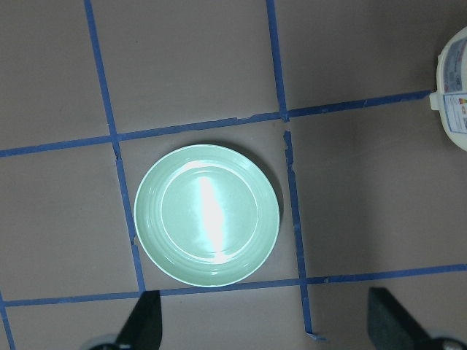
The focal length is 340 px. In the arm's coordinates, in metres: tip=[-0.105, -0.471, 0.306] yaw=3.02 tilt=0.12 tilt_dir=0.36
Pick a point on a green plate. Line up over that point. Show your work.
Green plate: pixel (206, 214)
Going straight down, the gripper lands at: (267, 182)
Error right in the picture ≈ -0.087 m
Error up in the picture ≈ -0.049 m
Picture right, in the arm's axes = (cos(yaw), sin(yaw)) = (cos(3.02), sin(3.02)) = (-0.993, 0.121)
Picture up, in the arm's axes = (-sin(yaw), cos(yaw)) = (-0.121, -0.993)
Move = error right × picture right + error up × picture up = -0.087 × (-0.993, 0.121) + (-0.049) × (-0.121, -0.993) = (0.092, 0.038) m
New position = tip + move = (-0.105, -0.471) + (0.092, 0.038) = (-0.013, -0.433) m
Length of the move = √(0.092² + 0.038²) = 0.100 m
Lined up already (within 0.02 m)? 0.100 ≥ 0.02, so no
